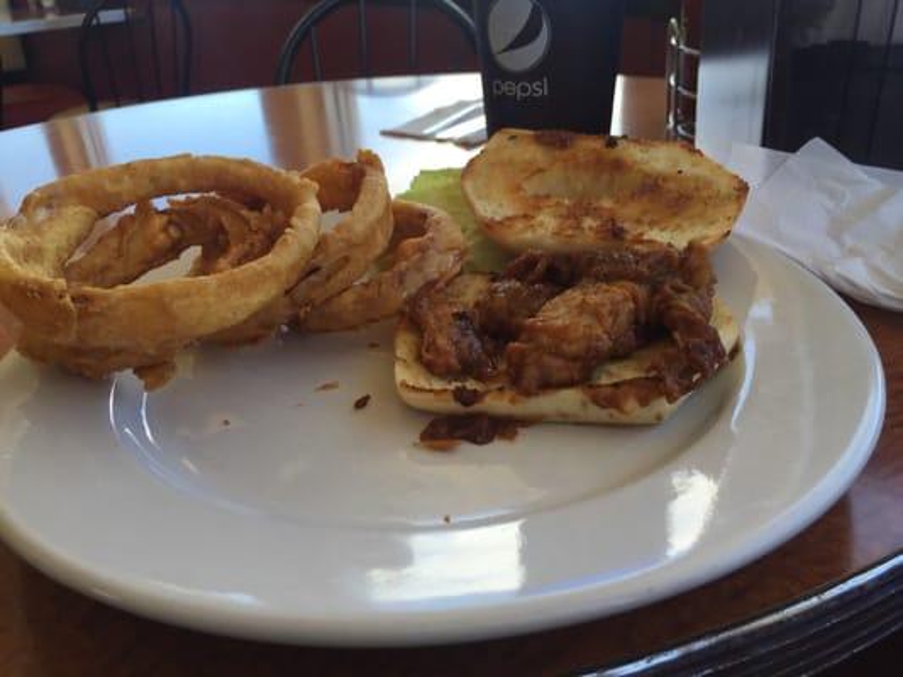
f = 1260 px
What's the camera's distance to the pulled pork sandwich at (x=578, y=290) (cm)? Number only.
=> 43.0
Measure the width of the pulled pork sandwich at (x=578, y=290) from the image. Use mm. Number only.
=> 110
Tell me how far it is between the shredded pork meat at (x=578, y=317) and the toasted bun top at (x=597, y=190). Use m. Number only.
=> 0.133
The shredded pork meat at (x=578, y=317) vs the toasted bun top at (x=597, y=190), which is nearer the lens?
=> shredded pork meat
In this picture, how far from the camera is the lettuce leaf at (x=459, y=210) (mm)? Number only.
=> 548
